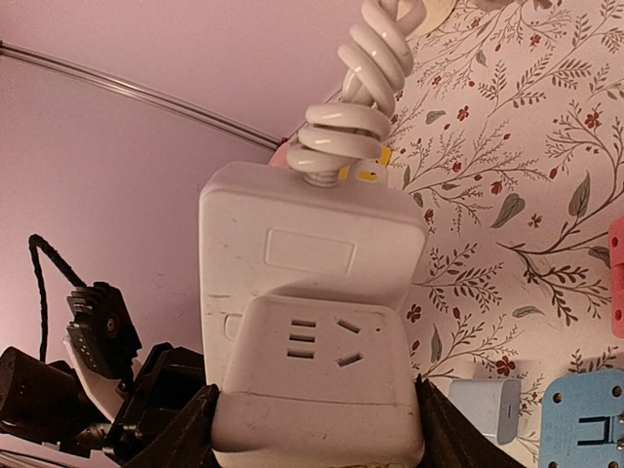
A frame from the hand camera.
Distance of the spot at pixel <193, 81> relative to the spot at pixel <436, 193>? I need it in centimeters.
67.9
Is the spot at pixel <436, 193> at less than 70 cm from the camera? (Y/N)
Y.
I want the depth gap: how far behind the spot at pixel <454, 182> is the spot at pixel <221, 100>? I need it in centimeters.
50.8
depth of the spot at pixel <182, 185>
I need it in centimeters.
80.9
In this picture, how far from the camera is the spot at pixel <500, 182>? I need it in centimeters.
23.6
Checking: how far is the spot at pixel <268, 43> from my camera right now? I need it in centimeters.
58.2
